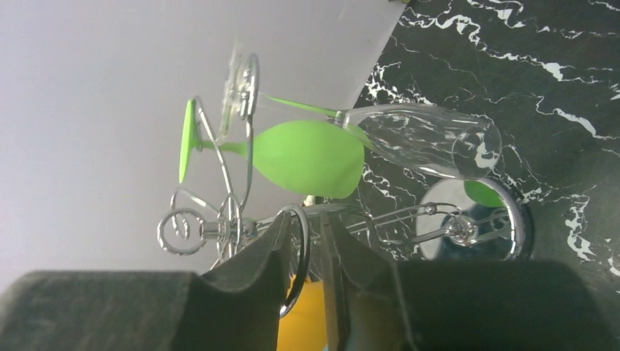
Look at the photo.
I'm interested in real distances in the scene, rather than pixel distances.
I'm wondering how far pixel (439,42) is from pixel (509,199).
~270 mm.
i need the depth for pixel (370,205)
~578 mm.
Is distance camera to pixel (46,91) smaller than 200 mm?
Nope.
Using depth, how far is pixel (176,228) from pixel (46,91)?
~326 mm.
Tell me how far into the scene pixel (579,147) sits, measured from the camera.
~325 mm.
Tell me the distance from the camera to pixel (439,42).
~492 mm.
